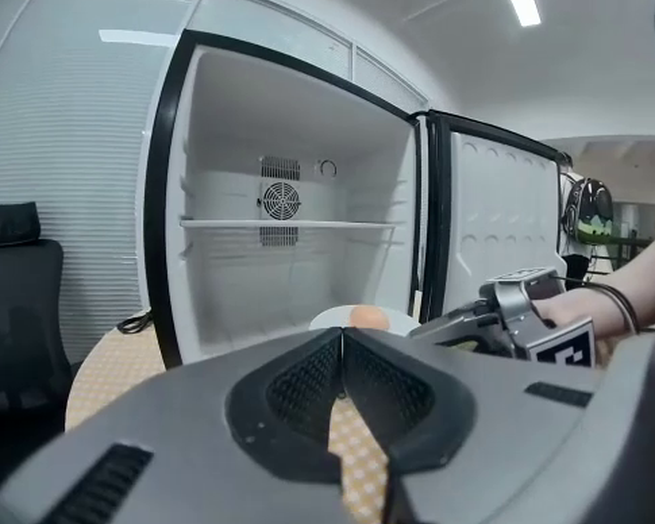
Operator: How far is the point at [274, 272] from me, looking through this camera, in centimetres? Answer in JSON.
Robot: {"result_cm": 46}
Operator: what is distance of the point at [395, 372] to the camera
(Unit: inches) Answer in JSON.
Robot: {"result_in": 3}
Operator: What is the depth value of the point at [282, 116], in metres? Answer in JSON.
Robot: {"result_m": 0.29}
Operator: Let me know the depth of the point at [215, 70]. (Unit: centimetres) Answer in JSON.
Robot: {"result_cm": 16}
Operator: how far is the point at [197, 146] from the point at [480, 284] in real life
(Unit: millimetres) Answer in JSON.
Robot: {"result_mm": 602}
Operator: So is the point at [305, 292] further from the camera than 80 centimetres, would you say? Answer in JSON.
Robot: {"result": false}
